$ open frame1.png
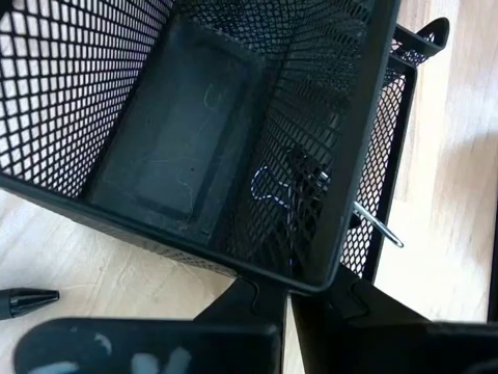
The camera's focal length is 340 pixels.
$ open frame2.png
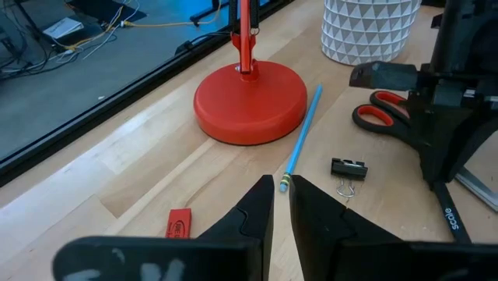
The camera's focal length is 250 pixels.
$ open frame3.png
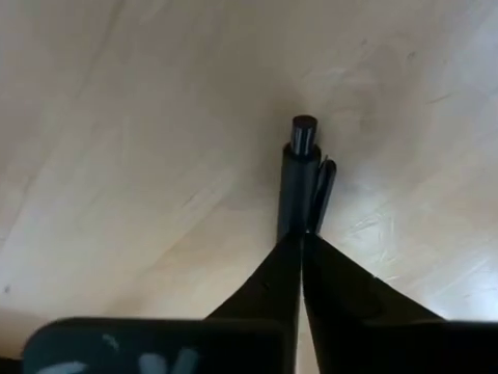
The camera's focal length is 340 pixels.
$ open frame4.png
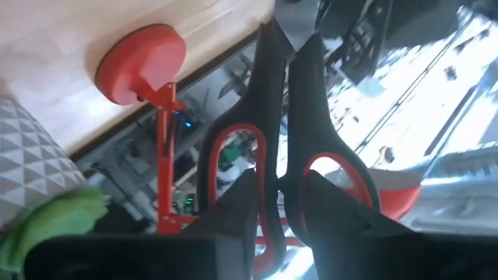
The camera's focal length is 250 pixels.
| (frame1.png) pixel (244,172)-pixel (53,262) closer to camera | Pixel (53,262). |
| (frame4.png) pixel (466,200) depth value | 95.9 inches. |
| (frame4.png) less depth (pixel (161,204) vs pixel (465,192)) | Pixel (161,204). |
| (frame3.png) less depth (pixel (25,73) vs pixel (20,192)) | Pixel (25,73). |
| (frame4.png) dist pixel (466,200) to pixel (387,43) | 119.2 inches. |
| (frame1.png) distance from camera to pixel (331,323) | 2.4 inches. |
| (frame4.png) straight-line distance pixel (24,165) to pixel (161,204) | 8.5 inches. |
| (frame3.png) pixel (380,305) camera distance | 2.4 inches. |
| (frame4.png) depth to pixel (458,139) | 124.1 inches. |
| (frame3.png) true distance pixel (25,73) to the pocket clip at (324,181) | 3.0 inches. |
